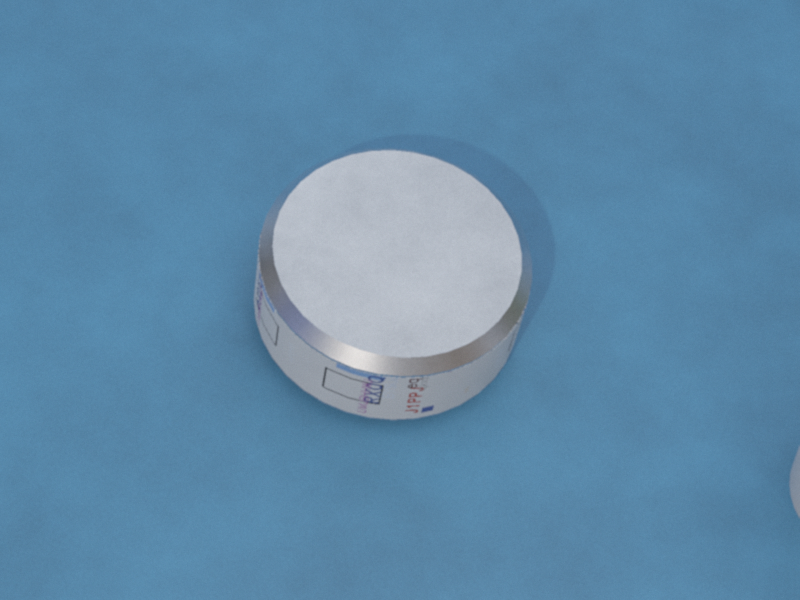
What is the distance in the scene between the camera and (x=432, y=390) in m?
0.565

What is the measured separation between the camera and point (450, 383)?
0.565 meters

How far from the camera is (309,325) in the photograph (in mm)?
556

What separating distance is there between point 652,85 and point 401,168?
0.124 meters

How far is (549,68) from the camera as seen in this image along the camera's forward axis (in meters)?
0.668

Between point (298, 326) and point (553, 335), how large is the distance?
3.68 inches

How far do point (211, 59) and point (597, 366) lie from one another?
17.4 cm

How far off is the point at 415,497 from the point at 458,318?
56 mm

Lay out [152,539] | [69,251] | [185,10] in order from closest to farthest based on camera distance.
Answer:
[152,539], [69,251], [185,10]

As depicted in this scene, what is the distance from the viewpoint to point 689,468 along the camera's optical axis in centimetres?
58.5

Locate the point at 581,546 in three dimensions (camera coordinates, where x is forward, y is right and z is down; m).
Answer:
(0.566, 0.055, 0.075)

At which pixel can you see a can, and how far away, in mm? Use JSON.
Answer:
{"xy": [391, 283], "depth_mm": 567}

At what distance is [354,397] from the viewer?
1.863 feet

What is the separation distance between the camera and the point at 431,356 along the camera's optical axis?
55.5cm

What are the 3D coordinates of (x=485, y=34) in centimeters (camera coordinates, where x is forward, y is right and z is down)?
(67.3, 3.1, -9.5)

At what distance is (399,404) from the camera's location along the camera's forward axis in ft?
1.865

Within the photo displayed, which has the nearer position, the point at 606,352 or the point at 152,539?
the point at 152,539

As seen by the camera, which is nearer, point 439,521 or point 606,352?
point 439,521
